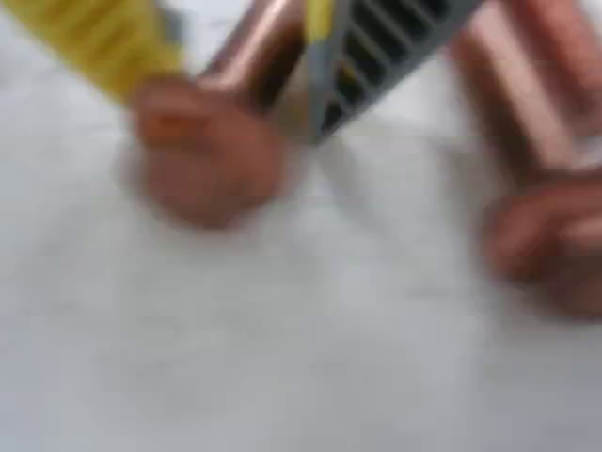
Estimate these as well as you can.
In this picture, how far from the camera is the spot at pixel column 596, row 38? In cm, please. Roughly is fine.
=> The spot at pixel column 596, row 38 sits 9 centimetres from the camera.
